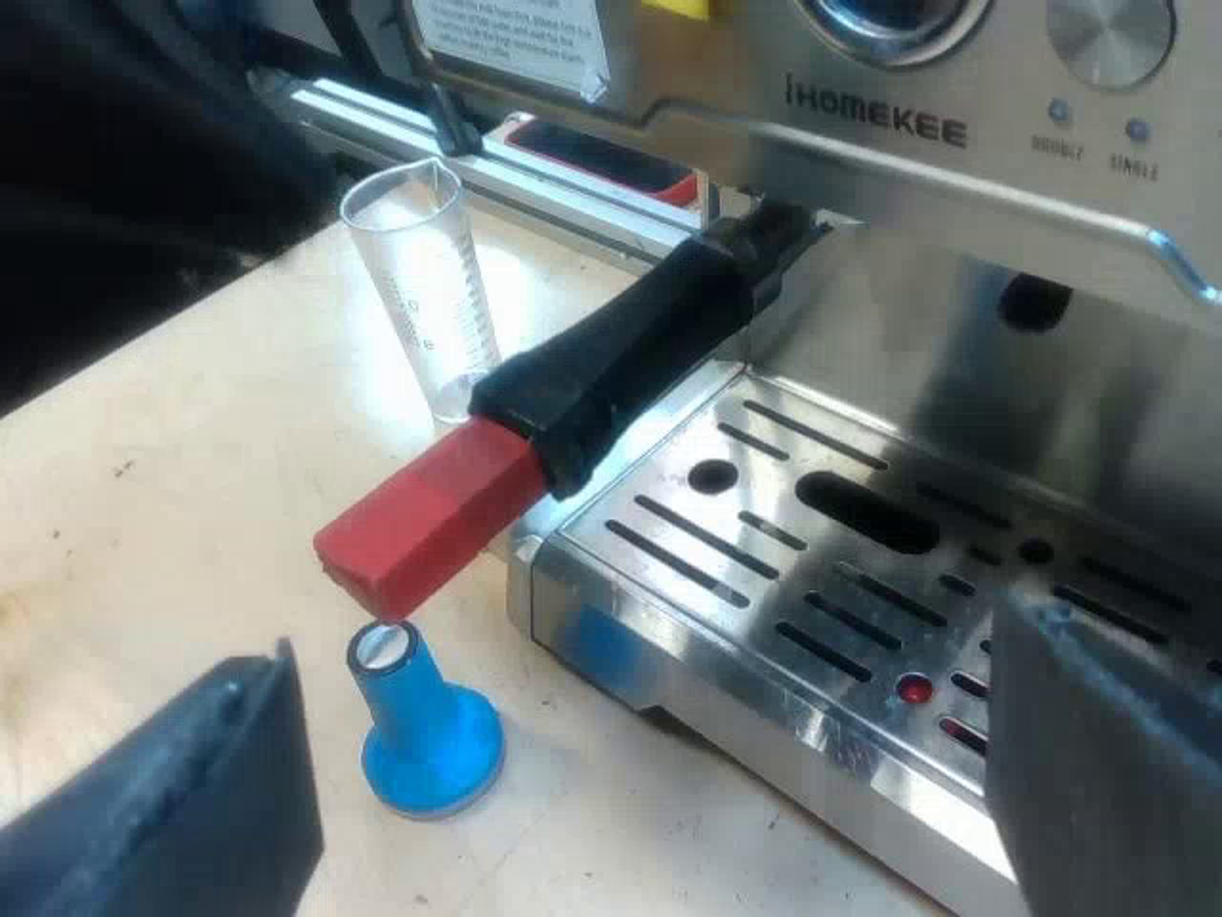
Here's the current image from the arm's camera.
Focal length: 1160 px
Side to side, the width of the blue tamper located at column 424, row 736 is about 0.047 m.
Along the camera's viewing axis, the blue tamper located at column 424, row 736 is 0.399 m out.
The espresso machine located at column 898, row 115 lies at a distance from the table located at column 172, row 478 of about 0.467 m.
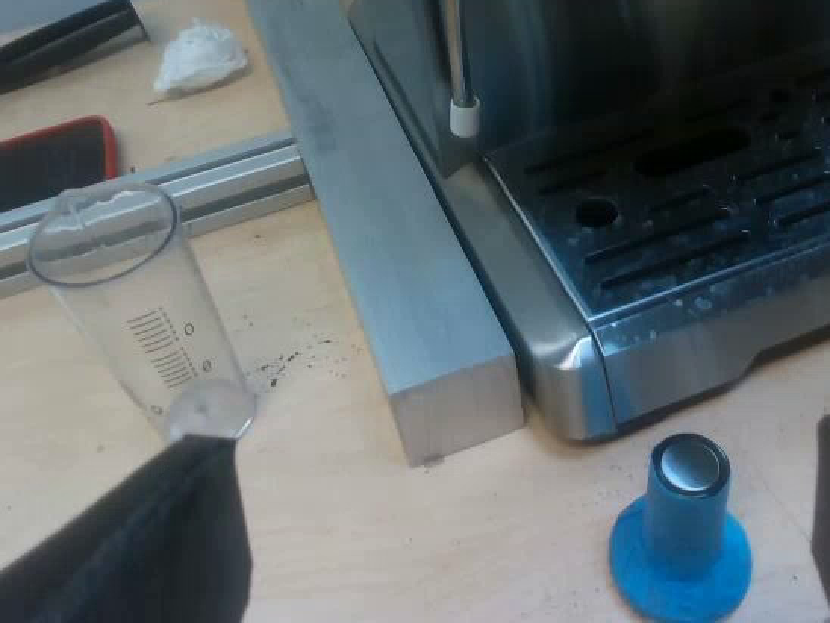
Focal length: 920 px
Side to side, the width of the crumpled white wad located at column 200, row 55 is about 0.053 m.
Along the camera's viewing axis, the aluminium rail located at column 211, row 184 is 0.476 m out.
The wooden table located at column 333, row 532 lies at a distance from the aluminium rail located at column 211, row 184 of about 0.205 m.
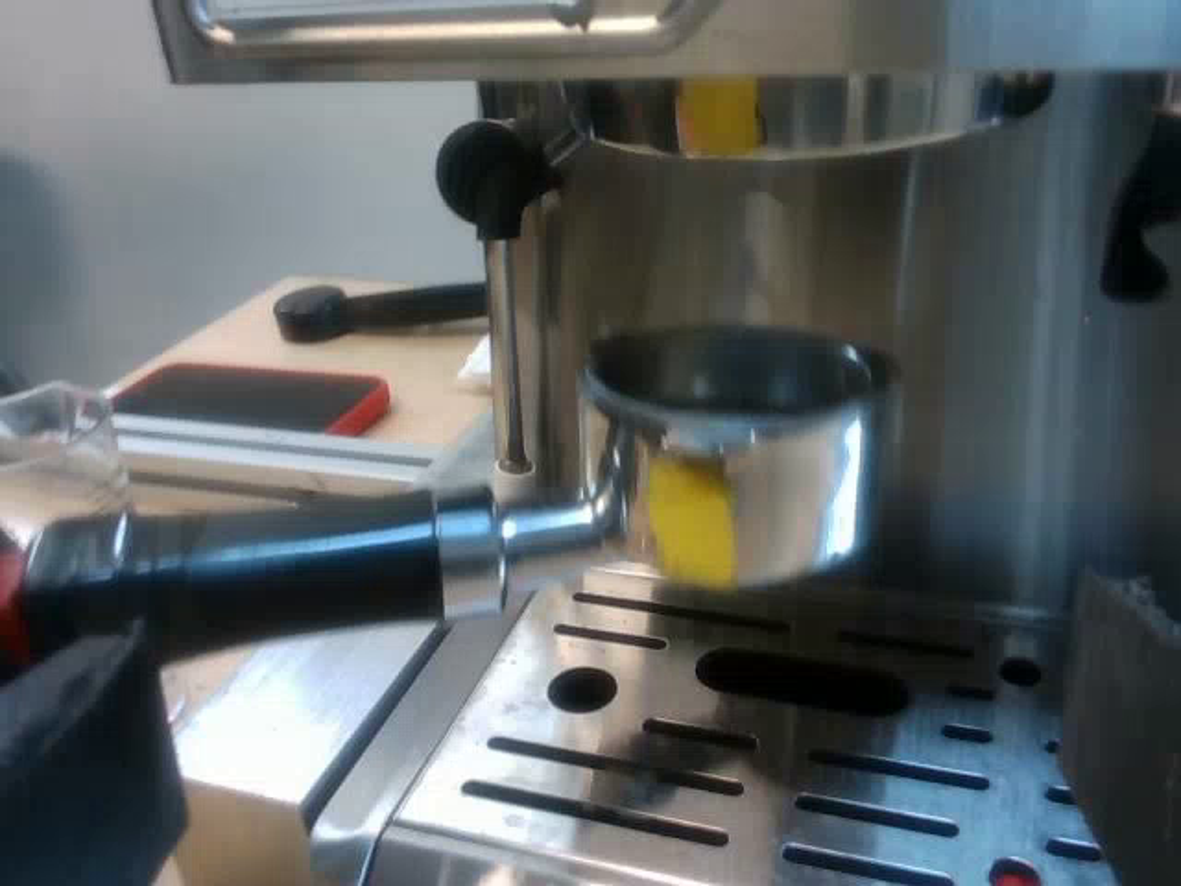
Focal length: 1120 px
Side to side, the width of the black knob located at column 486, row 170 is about 0.027 m.
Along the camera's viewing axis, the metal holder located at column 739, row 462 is 0.206 m out.
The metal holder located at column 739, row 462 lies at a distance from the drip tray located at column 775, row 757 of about 0.103 m.
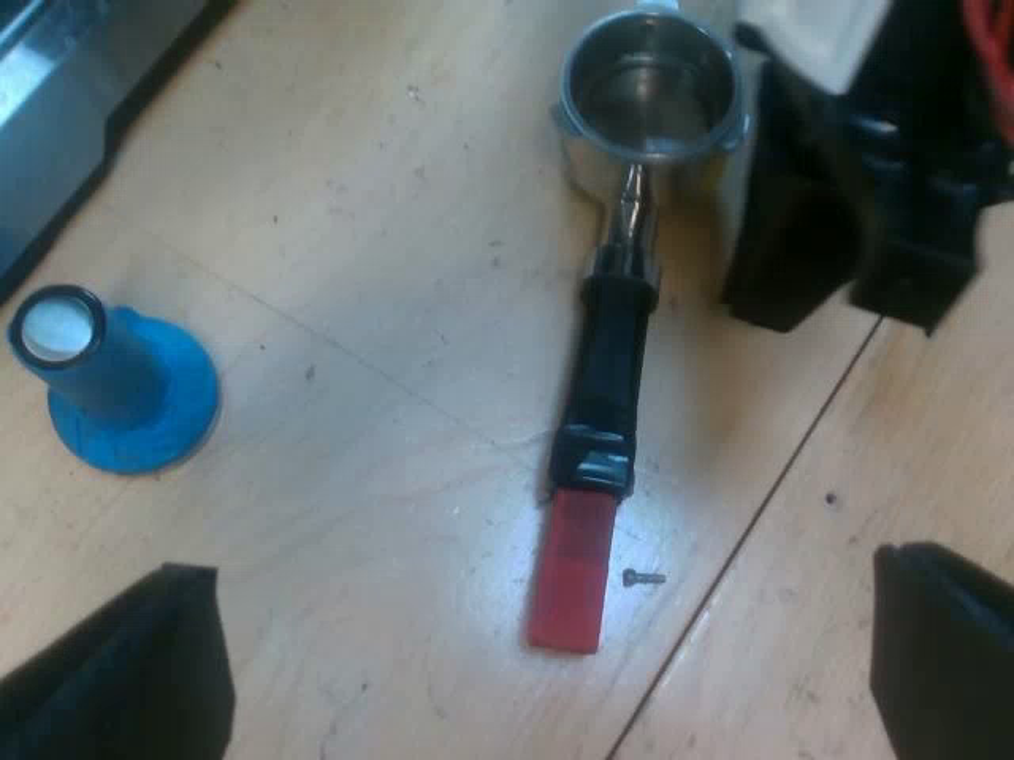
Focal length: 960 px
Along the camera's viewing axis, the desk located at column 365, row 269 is 0.330 m out.
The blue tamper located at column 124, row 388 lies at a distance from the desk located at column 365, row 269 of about 0.093 m.
